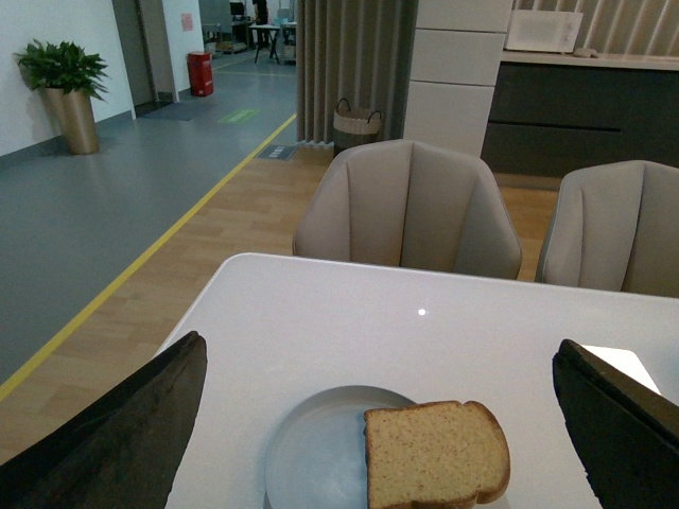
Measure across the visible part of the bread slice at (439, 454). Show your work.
Actual size ≈ 13.7 cm
Opposite edges: (367, 458), (508, 452)
Apparent size = sqrt((508 - 367)^2 + (458 - 452)^2) = 141 px
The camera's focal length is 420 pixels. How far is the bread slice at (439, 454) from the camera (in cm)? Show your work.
Distance = focal length * actual size / apparent size = 420 * 13.7 / 141 = 40.8 cm
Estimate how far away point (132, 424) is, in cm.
7.0
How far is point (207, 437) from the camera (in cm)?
47.9
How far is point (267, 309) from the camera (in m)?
0.693
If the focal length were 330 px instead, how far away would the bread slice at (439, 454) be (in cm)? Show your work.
Distance = focal length * actual size / apparent size = 330 * 13.7 / 141 = 32.1 cm
